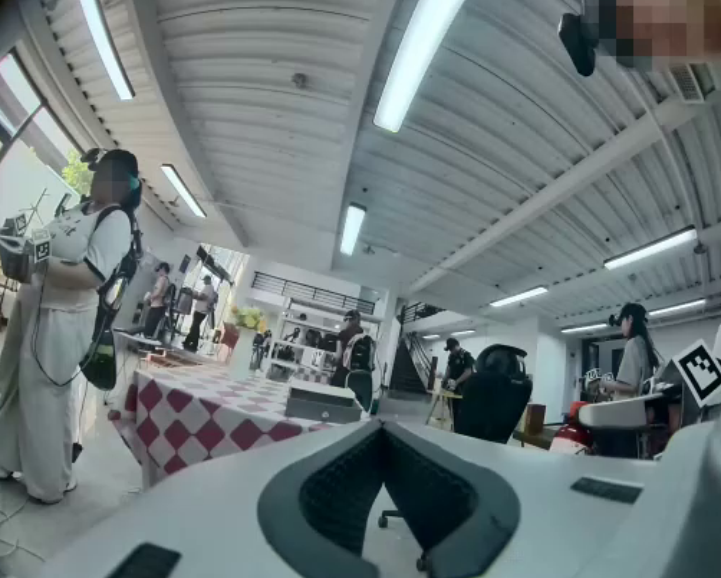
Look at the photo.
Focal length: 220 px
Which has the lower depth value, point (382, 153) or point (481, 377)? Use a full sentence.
Between point (382, 153) and point (481, 377), the one that comes first in depth is point (481, 377).
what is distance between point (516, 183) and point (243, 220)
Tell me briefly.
Between point (516, 183) and point (243, 220), the distance is 4.31 m.
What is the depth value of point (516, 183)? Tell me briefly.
The scene depth at point (516, 183) is 1.80 m.
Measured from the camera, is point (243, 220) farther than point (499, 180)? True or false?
true
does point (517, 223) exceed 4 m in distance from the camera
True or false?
false
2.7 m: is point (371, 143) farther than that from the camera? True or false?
false
